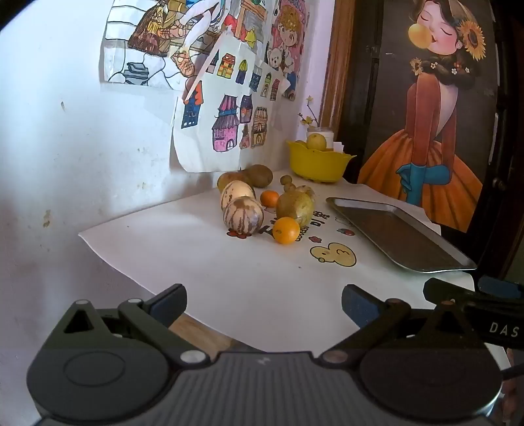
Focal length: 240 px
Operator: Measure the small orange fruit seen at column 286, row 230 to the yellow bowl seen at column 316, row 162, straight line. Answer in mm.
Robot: 415 mm
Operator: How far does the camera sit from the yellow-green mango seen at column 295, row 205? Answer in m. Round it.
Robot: 0.32 m
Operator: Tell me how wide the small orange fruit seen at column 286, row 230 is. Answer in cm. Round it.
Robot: 3 cm
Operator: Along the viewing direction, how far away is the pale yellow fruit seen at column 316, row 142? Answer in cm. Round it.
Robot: 61 cm
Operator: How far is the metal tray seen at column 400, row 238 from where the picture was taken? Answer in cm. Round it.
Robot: 39 cm
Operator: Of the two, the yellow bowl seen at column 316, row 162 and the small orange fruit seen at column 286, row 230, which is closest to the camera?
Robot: The small orange fruit
